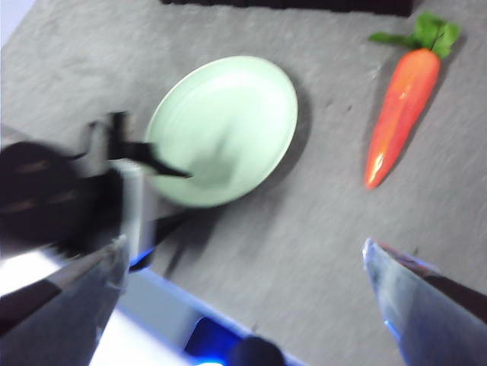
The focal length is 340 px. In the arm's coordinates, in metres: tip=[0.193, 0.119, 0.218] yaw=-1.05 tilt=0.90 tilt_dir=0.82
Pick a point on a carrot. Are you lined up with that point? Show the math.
Carrot: pixel (415, 76)
Going straight down, the gripper lands at: (325, 312)
Error right in the picture ≈ 0.108 m
Error up in the picture ≈ 0.201 m
Picture right, in the arm's axes = (cos(yaw), sin(yaw)) = (cos(-1.05), sin(-1.05)) = (0.498, -0.867)
Picture up, in the arm's axes = (-sin(yaw), cos(yaw)) = (0.867, 0.498)
Move = error right × picture right + error up × picture up = 0.108 × (0.498, -0.867) + 0.201 × (0.867, 0.498) = (0.228, 0.006) m
Goal = tip + move = (0.193, 0.119) + (0.228, 0.006) = (0.421, 0.125) m
Length of the move = √(0.228² + 0.006²) = 0.228 m
Lined up (within 0.02 m)? 0.228 ≥ 0.02, so no
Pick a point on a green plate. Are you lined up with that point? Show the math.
Green plate: pixel (222, 127)
Going straight down, the gripper lands at: (325, 312)
Error right in the picture ≈ -0.109 m
Error up in the picture ≈ 0.220 m
Picture right, in the arm's axes = (cos(yaw), sin(yaw)) = (cos(-1.05), sin(-1.05)) = (0.498, -0.867)
Picture up, in the arm's axes = (-sin(yaw), cos(yaw)) = (0.867, 0.498)
Move = error right × picture right + error up × picture up = -0.109 × (0.498, -0.867) + 0.220 × (0.867, 0.498) = (0.136, 0.204) m
Goal = tip + move = (0.193, 0.119) + (0.136, 0.204) = (0.329, 0.323) m
Length of the move = √(0.136² + 0.204²) = 0.245 m
Lined up (within 0.02 m)? 0.245 ≥ 0.02, so no
